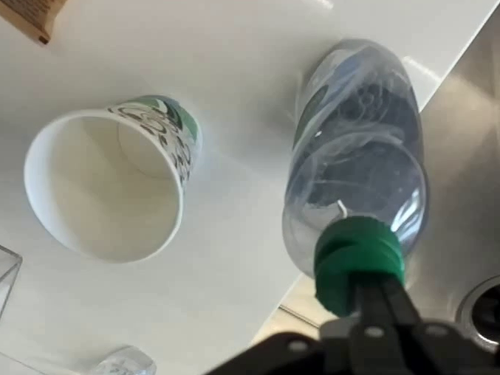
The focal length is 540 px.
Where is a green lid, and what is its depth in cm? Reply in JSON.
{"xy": [360, 245], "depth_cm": 17.6}
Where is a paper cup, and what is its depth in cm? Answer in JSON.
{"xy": [113, 156], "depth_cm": 38.0}
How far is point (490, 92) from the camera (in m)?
0.52
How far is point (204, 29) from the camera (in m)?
0.36
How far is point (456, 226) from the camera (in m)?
0.60
